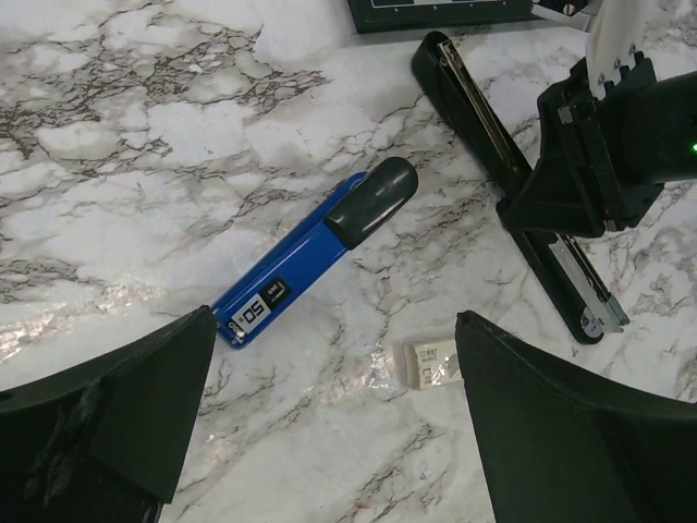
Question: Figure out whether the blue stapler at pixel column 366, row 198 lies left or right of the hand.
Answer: right

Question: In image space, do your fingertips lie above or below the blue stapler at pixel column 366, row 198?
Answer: below

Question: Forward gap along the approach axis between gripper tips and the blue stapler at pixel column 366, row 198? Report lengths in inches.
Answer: 4.0 in

